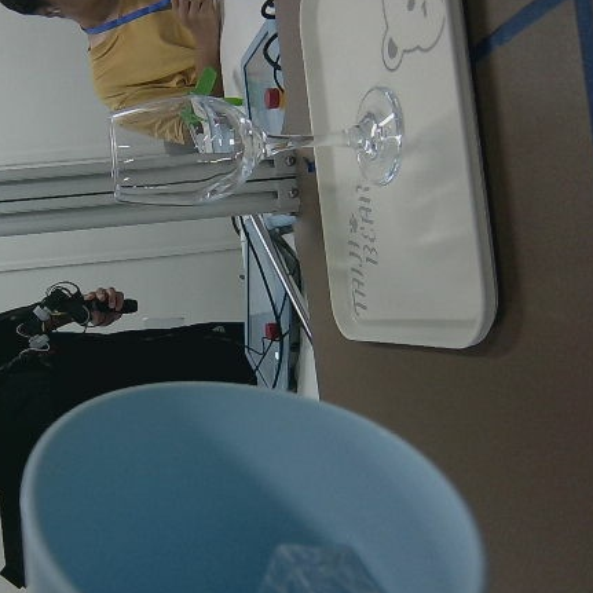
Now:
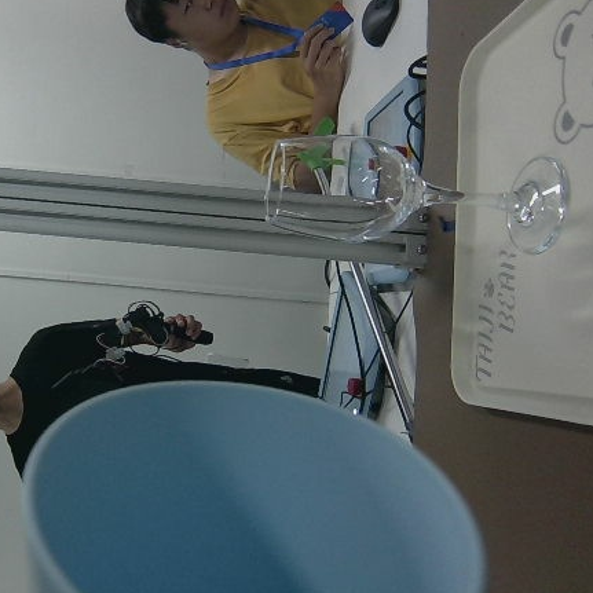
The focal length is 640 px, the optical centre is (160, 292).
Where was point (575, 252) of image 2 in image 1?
[415, 179]
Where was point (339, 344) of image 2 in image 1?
[253, 290]
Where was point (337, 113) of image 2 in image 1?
[219, 60]
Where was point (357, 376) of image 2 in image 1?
[271, 320]
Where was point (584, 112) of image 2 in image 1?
[404, 37]
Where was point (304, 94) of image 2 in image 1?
[185, 45]
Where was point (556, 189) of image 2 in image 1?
[391, 118]
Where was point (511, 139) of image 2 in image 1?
[349, 72]
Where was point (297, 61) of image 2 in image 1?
[172, 12]
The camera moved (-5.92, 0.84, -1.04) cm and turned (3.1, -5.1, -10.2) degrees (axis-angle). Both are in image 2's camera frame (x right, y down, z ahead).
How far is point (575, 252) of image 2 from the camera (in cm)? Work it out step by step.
In image 1: (415, 179)
Lens distortion: small
With the camera's turn undone = (415, 179) rotated by (-3.1, 5.1, 10.2) degrees = (495, 264)
Shift in x = 495 - 575 = -80 px
Pixels from centre = 495 - 160 = 335 px
Depth = (focal length * move right - pixels from centre * move ahead) / shift = (640 * (-5.92) - 335 * (-1.04)) / (-80) = (-3788.8 - (-348.4)) / (-80) = -3440.4 / (-80) = 43.0 cm
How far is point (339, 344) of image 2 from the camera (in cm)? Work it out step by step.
In image 1: (253, 290)
Lens distortion: small
With the camera's turn undone = (253, 290) rotated by (-3.1, 5.1, 10.2) degrees = (308, 347)
Shift in x = 308 - 339 = -31 px
Pixels from centre = 308 - 160 = 148 px
Depth = (focal length * move right - pixels from centre * move ahead) / shift = (640 * (-5.92) - 148 * (-1.04)) / (-31) = (-3788.8 - (-153.92)) / (-31) = -3634.88 / (-31) = 117.3 cm
